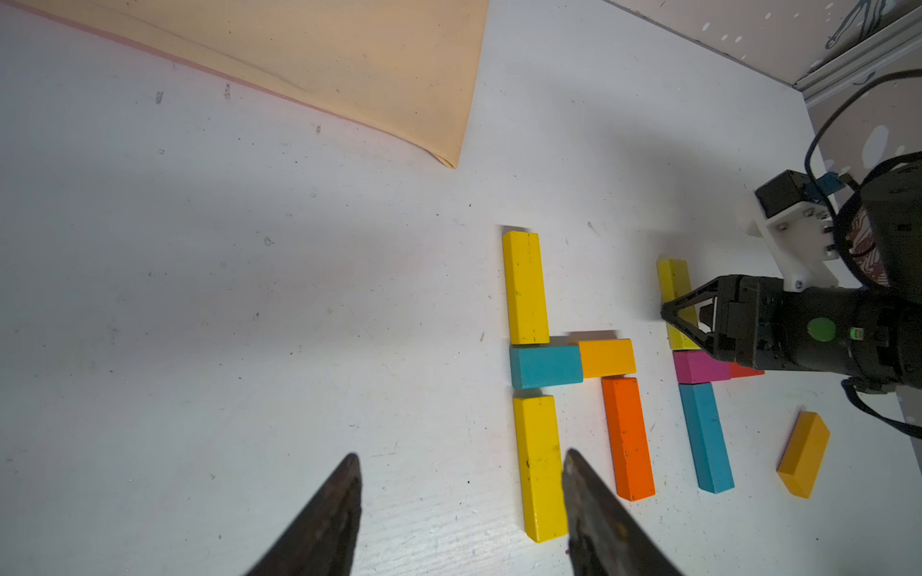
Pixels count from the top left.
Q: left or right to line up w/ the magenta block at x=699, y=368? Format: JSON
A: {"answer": "right"}
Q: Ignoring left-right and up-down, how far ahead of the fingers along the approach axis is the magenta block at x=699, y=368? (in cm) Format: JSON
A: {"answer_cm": 19}
